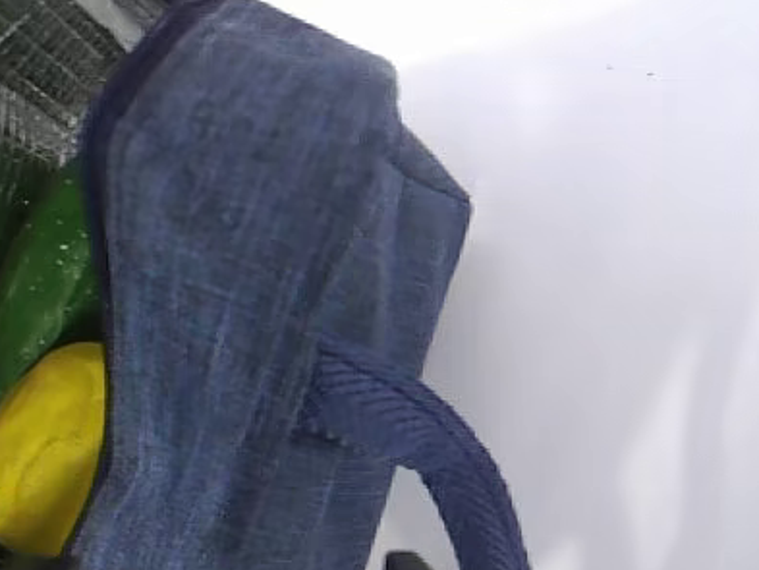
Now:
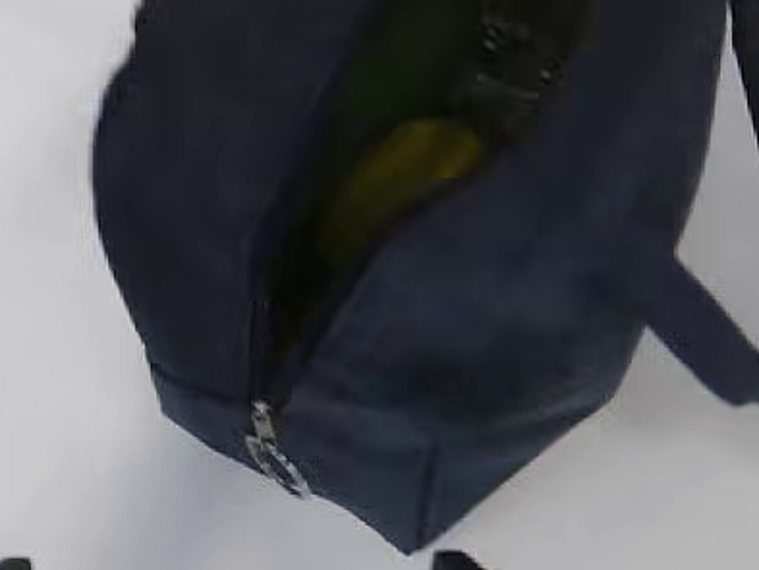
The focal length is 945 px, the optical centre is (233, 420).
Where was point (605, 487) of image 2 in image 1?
out of view
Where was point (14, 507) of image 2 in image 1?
out of view
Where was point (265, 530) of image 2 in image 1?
out of view
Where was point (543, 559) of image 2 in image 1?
out of view
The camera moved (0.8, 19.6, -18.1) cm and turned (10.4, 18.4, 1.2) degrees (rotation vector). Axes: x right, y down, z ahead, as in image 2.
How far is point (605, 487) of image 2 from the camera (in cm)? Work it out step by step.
Match in image 1: out of view, so can't triangulate
Estimated depth ≈ 36.6 cm
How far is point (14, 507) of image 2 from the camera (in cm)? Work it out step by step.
Match in image 1: out of view, so can't triangulate
Estimated depth ≈ 43.5 cm
